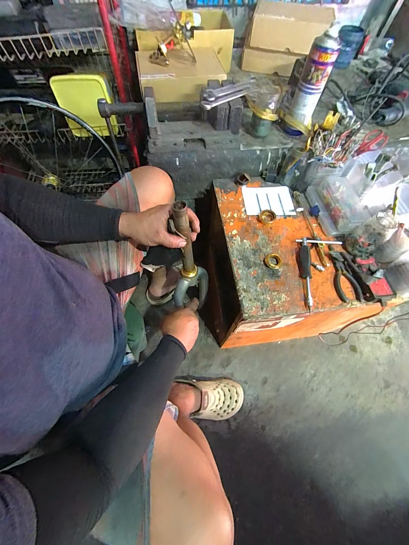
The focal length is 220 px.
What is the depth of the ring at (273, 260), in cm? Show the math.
Opposite edges: (263, 261), (281, 261)
True size across the view ≈ 4.3 cm
Apparent size = 281 − 263 = 18 px
Distance = focal length × true size / apparent size = 220 × 4.3 / 18 = 52.6 cm
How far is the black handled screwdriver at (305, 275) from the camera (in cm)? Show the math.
Opposite edges: (305, 237), (308, 311)
True size across the view ≈ 17.2 cm
Apparent size = √((308 − 305)² + (311 − 237)²) = 74 px
Distance = focal length × true size / apparent size = 220 × 17.2 / 74 = 51.1 cm
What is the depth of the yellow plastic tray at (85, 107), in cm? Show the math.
Opposite edges: (51, 78), (117, 133)
True size across the view ≈ 33.4 cm
Apparent size = √((117 − 51)² + (133 − 78)²) = 86 px
Distance = focal length × true size / apparent size = 220 × 33.4 / 86 = 85.4 cm
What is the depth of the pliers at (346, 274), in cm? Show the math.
Opposite edges: (332, 250), (361, 302)
True size across the view ≈ 14.1 cm
Apparent size = √((361 − 332)² + (302 − 250)²) = 60 px
Distance = focal length × true size / apparent size = 220 × 14.1 / 60 = 51.7 cm
